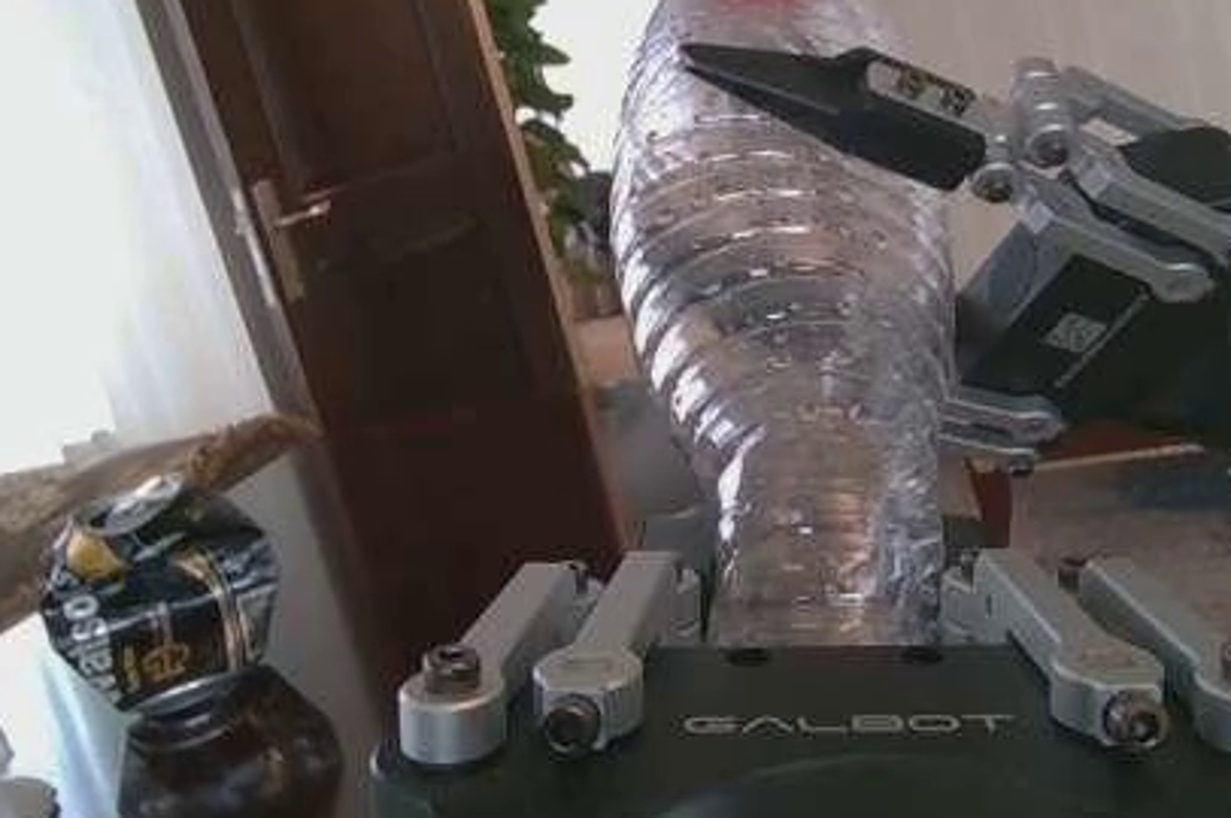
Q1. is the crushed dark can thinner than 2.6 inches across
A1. no

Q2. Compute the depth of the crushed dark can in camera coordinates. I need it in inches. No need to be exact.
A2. approx. 22 inches

